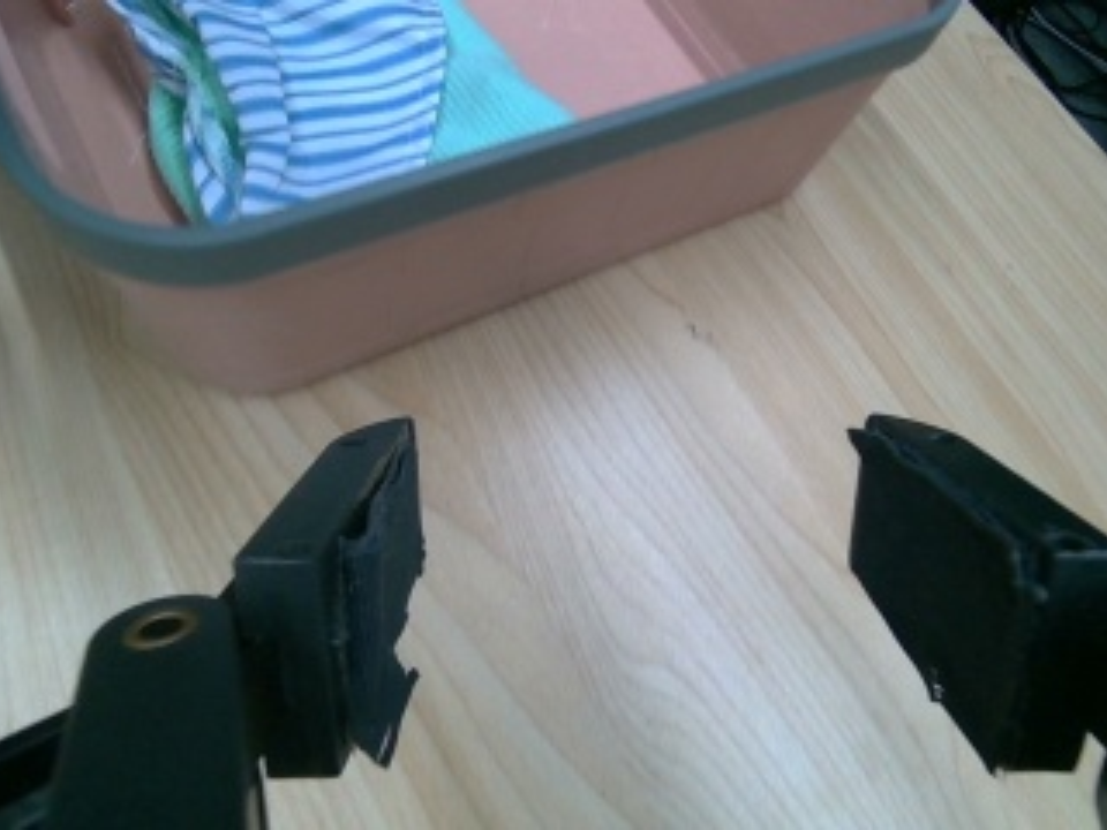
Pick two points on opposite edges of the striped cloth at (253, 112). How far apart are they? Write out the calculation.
Actual size: about 9.3 cm
Opposite edges: (150, 112), (437, 112)
Size in pixels = 437 - 150 = 287 px
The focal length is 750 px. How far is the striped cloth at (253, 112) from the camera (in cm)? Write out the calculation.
Distance = focal length * actual size / size in pixels = 750 * 9.3 / 287 = 24.3 cm
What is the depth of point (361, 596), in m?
0.07
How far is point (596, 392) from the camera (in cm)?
25.1
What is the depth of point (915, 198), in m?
0.32
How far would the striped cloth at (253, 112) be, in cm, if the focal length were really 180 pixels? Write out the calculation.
Distance = focal length * actual size / size in pixels = 180 * 9.3 / 287 = 5.8 cm
